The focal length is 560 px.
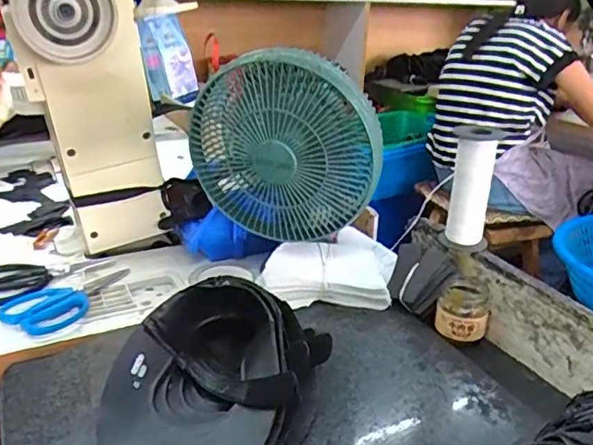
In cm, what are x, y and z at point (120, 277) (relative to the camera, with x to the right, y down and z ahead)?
(-25.3, 7.9, 81.1)

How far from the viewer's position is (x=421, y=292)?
71.1 cm

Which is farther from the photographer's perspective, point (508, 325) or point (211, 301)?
point (508, 325)

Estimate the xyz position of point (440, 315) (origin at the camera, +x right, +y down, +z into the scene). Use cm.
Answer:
(17.7, 11.6, 69.5)

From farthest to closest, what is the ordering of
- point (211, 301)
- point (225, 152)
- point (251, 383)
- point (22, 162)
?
point (22, 162), point (225, 152), point (211, 301), point (251, 383)

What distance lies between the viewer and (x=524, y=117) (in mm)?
1658

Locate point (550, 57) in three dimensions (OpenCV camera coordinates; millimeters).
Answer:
(751, -489, 1669)

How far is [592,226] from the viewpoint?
1639mm

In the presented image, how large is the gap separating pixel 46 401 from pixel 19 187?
734mm

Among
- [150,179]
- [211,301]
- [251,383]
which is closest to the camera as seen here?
[251,383]

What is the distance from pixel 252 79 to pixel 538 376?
47.0 centimetres

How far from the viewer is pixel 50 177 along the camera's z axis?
3.728ft

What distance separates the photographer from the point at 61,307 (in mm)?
721

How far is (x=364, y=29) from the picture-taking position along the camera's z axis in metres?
2.342

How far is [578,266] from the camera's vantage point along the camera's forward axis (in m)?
1.327

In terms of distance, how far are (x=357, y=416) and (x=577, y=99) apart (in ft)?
4.721

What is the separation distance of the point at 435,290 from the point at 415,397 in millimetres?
178

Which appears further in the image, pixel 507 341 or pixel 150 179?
pixel 150 179

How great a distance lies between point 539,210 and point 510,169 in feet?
0.701

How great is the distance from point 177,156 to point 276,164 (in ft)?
2.414

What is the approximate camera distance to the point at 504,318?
0.678 metres

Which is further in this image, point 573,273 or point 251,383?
point 573,273

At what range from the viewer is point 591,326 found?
22.55 inches
